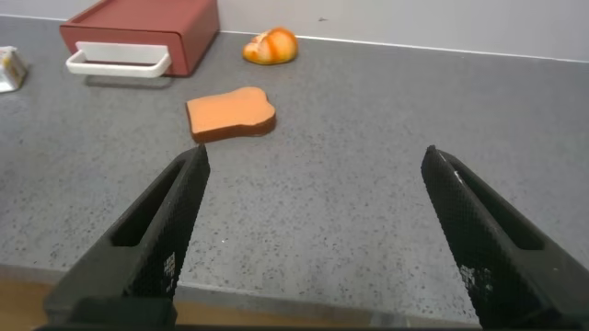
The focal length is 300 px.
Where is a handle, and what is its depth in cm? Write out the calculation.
Location: (105, 51)
Opposite edges: (70, 57), (170, 62)
Span in the image = sqrt((170 - 70)^2 + (62 - 57)^2) = 100 px
Actual span ≈ 15.4 cm
Distance = focal length * actual span / span in the image = 300 * 15.4 / 100 = 46.2 cm
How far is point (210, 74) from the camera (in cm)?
52.7
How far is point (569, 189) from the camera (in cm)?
35.9
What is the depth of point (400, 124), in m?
0.441
